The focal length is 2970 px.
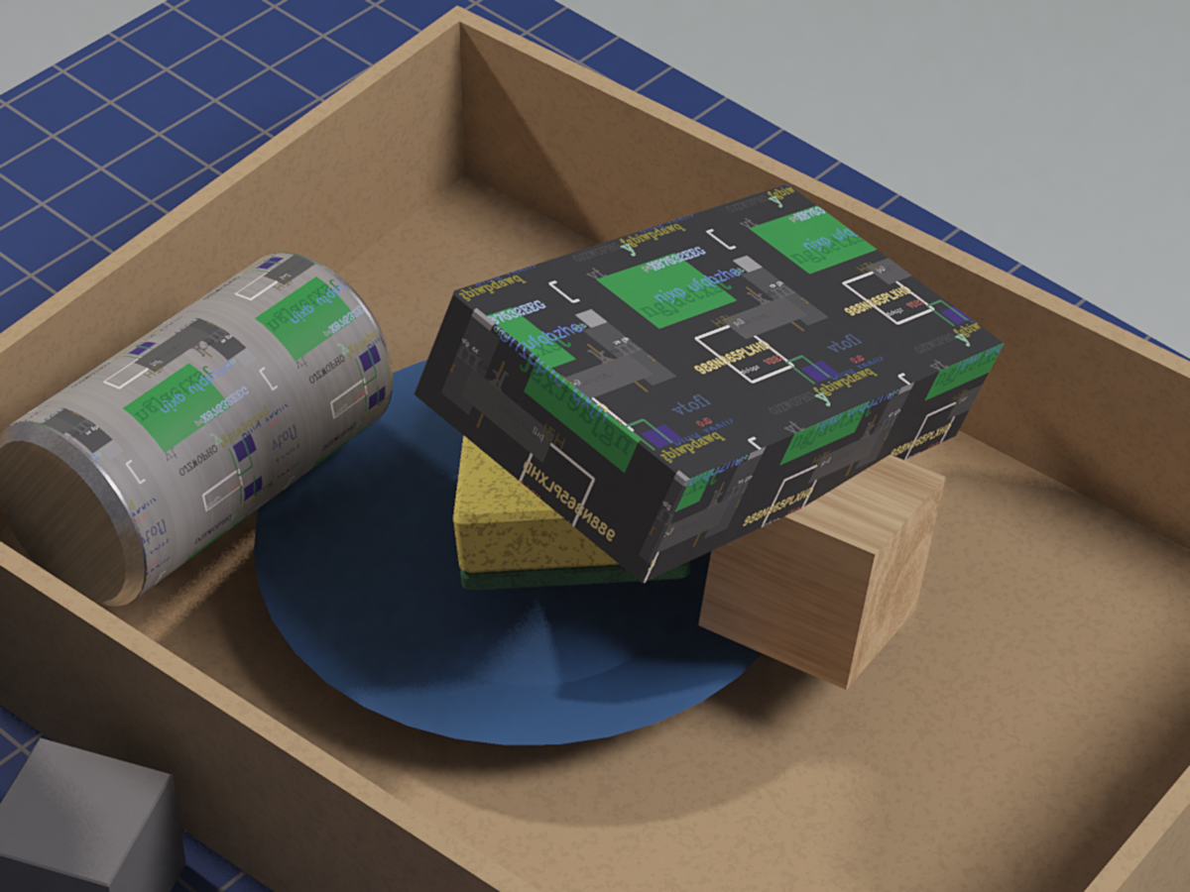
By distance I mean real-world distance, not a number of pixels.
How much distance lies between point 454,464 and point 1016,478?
0.19m

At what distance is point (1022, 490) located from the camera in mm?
1013

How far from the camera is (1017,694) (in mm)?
948

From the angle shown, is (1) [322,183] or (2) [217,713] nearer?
(2) [217,713]

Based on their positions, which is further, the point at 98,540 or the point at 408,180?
the point at 408,180

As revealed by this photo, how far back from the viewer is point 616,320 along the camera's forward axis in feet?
2.85

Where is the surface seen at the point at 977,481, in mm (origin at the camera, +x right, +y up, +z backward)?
(131, -12, -1016)

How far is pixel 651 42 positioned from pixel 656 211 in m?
1.52

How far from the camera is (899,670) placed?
95.5cm

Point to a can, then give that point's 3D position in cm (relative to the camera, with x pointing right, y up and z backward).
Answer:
(193, 427), at (-12.3, 0.6, -91.2)

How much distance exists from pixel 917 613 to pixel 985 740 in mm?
56

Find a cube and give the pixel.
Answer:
[829, 573]

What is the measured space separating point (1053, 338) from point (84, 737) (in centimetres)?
33.9

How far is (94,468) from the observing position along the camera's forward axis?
35.09 inches

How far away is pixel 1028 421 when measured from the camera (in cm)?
100.9

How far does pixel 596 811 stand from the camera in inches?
35.97

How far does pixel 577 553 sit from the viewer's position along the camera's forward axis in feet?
3.01

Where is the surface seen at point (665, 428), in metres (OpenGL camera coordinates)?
(0.020, 0.005, -0.832)

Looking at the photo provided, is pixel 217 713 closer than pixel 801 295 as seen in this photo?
Yes
